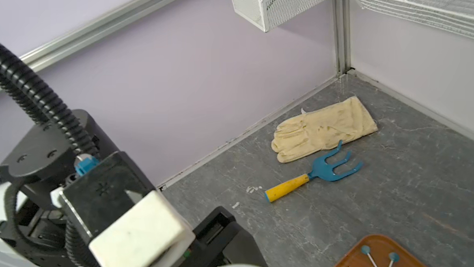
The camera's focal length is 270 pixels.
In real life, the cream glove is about 250 millimeters long.
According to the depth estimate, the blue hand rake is 611 millimeters from the camera.
